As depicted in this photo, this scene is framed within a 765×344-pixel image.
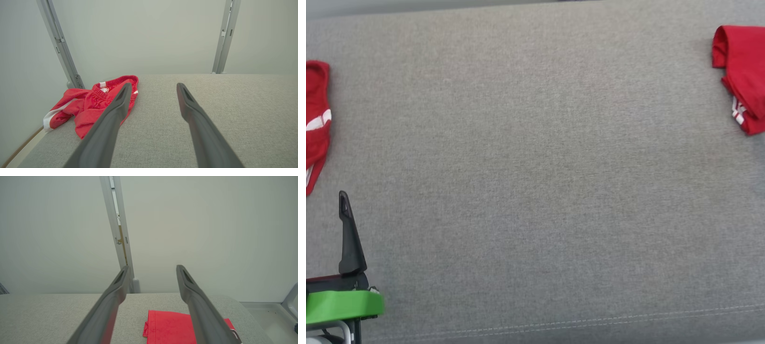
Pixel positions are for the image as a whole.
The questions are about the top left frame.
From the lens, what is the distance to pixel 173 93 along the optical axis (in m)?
0.335

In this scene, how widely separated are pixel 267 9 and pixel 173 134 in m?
0.816

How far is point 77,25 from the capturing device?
678mm

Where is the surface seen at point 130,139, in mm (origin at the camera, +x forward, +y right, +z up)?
(224, -37, -115)

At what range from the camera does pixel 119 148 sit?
210 millimetres

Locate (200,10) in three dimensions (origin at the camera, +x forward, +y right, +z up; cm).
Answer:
(59.4, 27.0, 37.4)

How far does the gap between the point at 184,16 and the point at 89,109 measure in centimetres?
64.3

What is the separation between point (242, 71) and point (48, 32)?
3.833 ft

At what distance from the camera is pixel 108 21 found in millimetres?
658

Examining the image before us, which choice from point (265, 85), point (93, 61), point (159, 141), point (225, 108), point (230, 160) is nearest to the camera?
point (230, 160)

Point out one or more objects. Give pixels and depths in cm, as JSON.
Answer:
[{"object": "crumpled cloth", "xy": [93, 105], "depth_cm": 26.2}]

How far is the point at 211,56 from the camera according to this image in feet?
2.305

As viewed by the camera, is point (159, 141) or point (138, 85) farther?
point (138, 85)

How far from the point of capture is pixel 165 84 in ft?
1.284

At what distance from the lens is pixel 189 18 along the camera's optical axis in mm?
616

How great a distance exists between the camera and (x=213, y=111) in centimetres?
26.3

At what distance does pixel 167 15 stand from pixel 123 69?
0.434 metres

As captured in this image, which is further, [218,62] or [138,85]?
[218,62]
